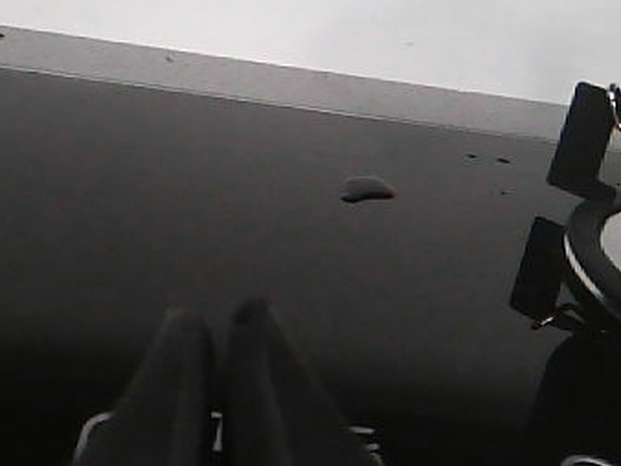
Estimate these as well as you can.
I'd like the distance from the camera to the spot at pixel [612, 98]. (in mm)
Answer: It's roughly 396 mm from the lens.
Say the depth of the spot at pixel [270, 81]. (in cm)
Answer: I'd say 53.7 cm.
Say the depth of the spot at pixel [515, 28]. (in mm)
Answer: Looks like 586 mm.
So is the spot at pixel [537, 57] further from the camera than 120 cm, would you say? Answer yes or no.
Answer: No
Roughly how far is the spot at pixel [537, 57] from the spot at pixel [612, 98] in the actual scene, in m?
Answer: ~0.210 m
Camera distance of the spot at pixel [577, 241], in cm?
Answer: 38.4 cm, roughly.
